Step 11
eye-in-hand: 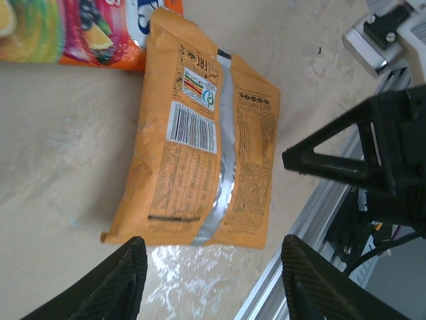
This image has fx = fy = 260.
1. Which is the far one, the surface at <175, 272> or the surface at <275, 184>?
surface at <275, 184>
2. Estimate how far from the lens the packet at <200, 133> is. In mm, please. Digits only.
199
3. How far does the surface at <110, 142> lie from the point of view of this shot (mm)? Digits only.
203
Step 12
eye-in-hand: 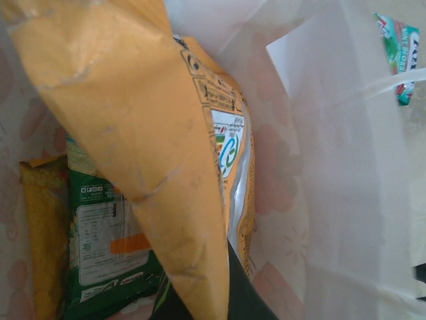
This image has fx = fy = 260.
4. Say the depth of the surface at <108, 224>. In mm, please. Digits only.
198
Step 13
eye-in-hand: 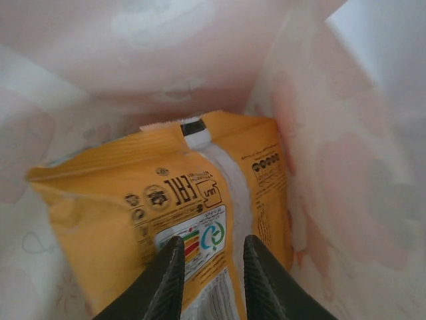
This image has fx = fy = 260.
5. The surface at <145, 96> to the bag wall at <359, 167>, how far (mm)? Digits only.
126
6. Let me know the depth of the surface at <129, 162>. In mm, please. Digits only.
112
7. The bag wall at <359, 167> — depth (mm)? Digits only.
102
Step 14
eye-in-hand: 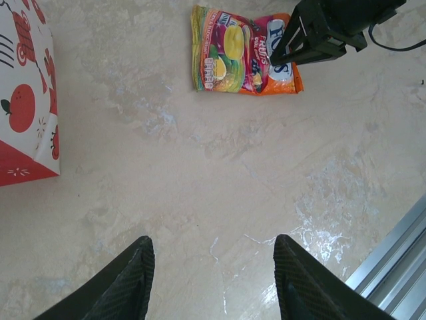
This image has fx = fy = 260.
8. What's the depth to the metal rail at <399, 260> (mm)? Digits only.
345
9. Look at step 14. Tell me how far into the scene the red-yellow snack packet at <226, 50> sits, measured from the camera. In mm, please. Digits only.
350
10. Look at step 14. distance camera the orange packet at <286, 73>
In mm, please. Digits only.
358
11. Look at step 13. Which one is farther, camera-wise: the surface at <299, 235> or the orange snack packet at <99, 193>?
surface at <299, 235>
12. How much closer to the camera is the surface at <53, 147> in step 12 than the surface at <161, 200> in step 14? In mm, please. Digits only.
105
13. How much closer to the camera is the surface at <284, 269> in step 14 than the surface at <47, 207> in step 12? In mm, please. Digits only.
112
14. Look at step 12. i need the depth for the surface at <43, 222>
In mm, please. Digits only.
195
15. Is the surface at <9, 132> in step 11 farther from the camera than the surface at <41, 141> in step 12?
No
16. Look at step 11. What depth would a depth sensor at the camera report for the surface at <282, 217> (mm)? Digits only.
296
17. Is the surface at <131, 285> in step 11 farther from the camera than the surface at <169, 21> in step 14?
No
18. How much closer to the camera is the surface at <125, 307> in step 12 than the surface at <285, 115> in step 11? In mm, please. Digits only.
74
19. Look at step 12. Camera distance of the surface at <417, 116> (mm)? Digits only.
464
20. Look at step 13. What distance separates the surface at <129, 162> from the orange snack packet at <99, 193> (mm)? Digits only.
22
